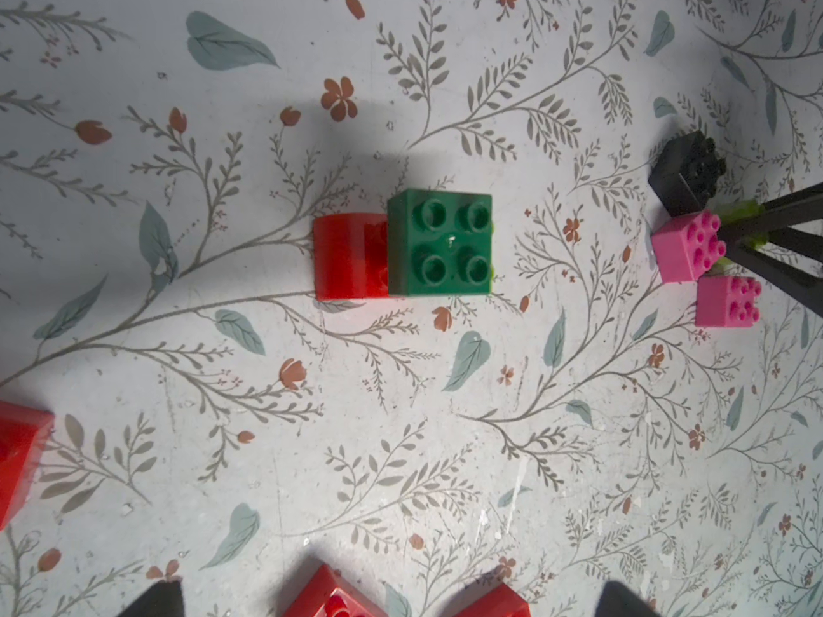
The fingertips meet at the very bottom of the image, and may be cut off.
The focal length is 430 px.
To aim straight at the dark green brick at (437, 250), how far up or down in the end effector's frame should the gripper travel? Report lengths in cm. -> up: 5.5
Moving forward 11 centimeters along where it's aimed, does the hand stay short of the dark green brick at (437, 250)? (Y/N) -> N
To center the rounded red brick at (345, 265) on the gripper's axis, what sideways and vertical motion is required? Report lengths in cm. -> left: 1.5; up: 4.3
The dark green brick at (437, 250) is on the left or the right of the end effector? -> right
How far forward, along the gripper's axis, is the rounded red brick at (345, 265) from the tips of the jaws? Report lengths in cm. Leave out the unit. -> 10.4
